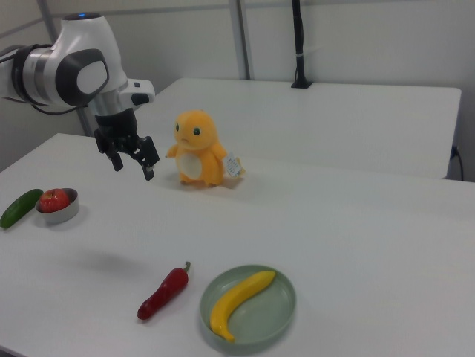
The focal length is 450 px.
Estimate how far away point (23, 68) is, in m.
0.748
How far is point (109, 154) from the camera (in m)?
0.984
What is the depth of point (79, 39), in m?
0.758
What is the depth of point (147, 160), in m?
0.922
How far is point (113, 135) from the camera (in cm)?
89.7
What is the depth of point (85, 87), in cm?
75.4
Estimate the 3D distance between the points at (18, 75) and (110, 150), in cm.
25.7
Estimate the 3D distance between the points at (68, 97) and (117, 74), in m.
0.127
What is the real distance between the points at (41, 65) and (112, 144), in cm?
24.4
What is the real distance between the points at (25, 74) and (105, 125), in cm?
18.0
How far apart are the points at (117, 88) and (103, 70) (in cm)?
6.4
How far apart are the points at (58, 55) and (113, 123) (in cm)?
18.0
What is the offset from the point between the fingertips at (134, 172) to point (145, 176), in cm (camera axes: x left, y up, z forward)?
-3.2, -0.8, -3.6
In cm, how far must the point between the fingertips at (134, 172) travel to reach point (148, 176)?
5.2
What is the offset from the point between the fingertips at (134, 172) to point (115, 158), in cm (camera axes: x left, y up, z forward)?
4.3, 3.1, 0.1
